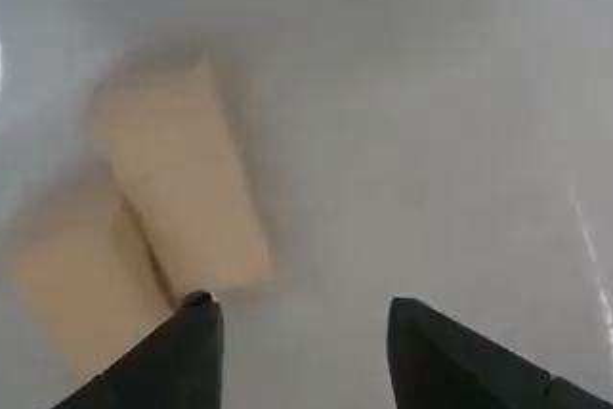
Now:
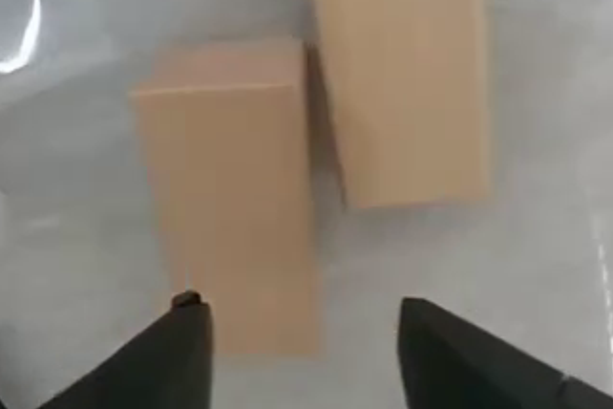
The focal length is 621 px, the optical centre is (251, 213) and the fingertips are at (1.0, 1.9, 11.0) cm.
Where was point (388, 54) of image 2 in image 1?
[176, 191]
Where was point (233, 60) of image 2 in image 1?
[66, 211]
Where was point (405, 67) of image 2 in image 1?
[190, 199]
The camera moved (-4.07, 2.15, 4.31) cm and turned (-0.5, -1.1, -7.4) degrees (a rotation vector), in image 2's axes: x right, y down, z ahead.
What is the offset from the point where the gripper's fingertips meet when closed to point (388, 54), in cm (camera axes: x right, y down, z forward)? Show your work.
In image 1: (176, 191)
Lens distortion: small
Without the rotation = (176, 191) rotated by (0.5, 1.1, 7.4) degrees = (192, 177)
Shift in x = 192 - 388 = -196 px
Pixels from centre = 192 - 251 = -59 px
Depth = (focal length · move right - pixels from centre · move ahead) / shift = (621 · (-4.07) - (-59) · 4.31) / (-196) = (-2527.47 - (-254.29)) / (-196) = -2273.18 / (-196) = 11.6 cm
Right of the camera = (x - centre x) · depth / focal length = (388 - 251) · 11.6 / 621 = 2.6 cm
Down from the camera = (y - centre y) · depth / focal length = (54 - 213) · 11.6 / 621 = -3.0 cm
From the fingertips = (right, down, depth) - fingertips = (2.6, -3.0, 11.6) - (1.0, 1.9, 11.0) = (1.6, -4.9, 0.6) cm
Would closing now pinch that exact spot? no
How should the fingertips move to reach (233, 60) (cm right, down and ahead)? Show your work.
In image 1: (66, 211)
Lens distortion: small
Without the rotation = (66, 211) rotated by (0.5, 1.1, 7.4) degrees = (81, 183)
Shift in x = 81 - 233 = -152 px
Pixels from centre = 81 - 251 = -170 px
Depth = (focal length · move right - pixels from centre · move ahead) / shift = (621 · (-4.07) - (-170) · 4.31) / (-152) = (-2527.47 - (-732.7)) / (-152) = -1794.77 / (-152) = 11.8 cm
Right of the camera = (x - centre x) · depth / focal length = (233 - 251) · 11.8 / 621 = -0.3 cm
Down from the camera = (y - centre y) · depth / focal length = (60 - 213) · 11.8 / 621 = -2.9 cm
From the fingertips = (right, down, depth) - fingertips = (-0.3, -2.9, 11.8) - (1.0, 1.9, 11.0) = (-1.3, -4.8, 0.8) cm
Would closing now pinch that exact spot? no
